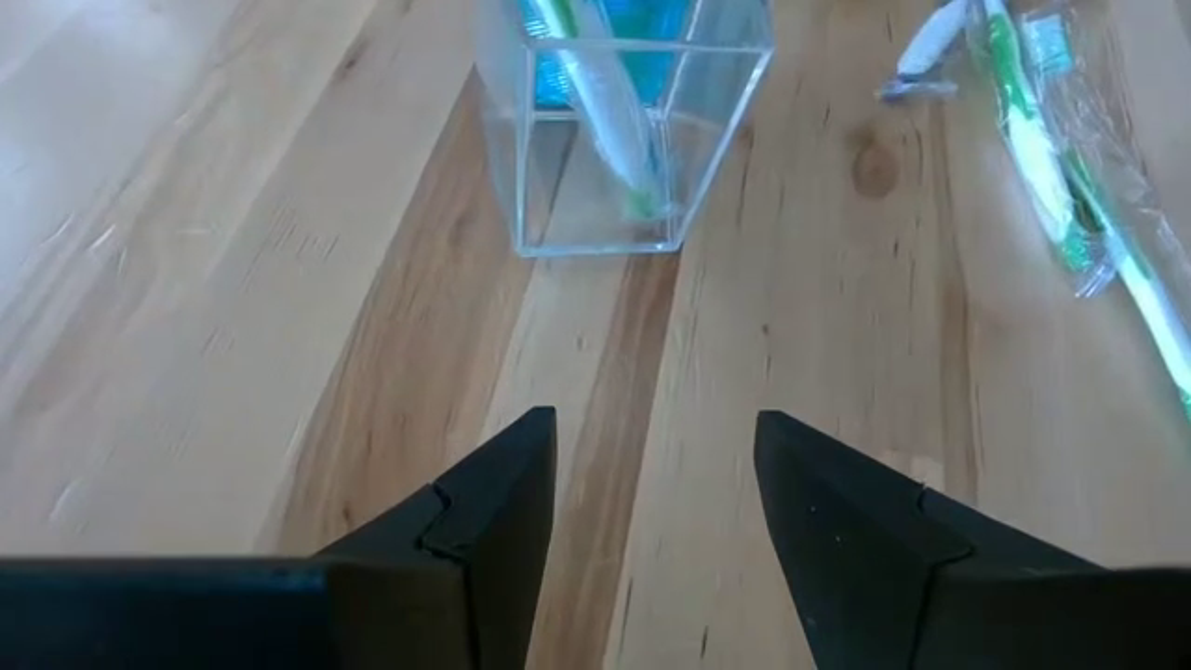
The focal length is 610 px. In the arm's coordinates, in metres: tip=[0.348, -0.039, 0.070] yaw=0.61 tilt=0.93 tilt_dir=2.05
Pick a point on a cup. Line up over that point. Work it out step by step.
Cup: at (626, 114)
Going straight down, the gripper lands at: (601, 529)
Offset right in the image ≈ -0.003 m
Offset up in the image ≈ 0.096 m
Image right, in the arm's axes = (cos(yaw), sin(yaw)) = (cos(0.61), sin(0.61)) = (0.820, 0.573)
Image up, in the arm's axes = (-sin(yaw), cos(yaw)) = (-0.573, 0.820)
Move = offset right × image right + offset up × image up = -0.003 × (0.820, 0.573) + 0.096 × (-0.573, 0.820) = (-0.057, 0.077) m
Target = tip + move = (0.348, -0.039) + (-0.057, 0.077) = (0.291, 0.038) m
Length of the move = √((-0.057)² + 0.077²) = 0.096 m
Already lined up (within 0.02 m)? 0.096 ≥ 0.02, so no
